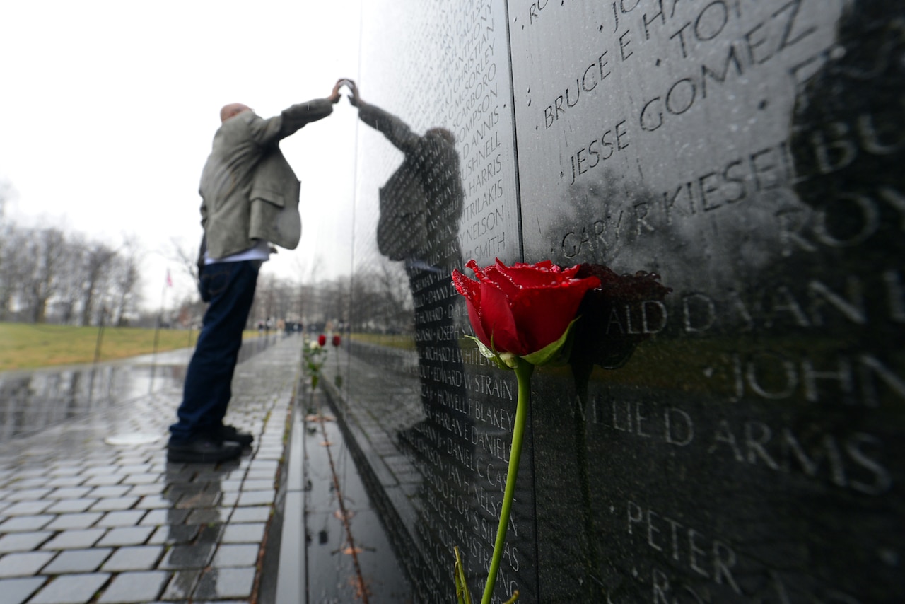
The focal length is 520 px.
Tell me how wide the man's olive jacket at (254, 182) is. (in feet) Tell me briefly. The man's olive jacket at (254, 182): about 1.4 feet.
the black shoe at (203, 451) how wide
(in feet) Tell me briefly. The black shoe at (203, 451): about 0.4 feet.
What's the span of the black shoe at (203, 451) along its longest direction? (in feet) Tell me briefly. That's around 1.1 feet.
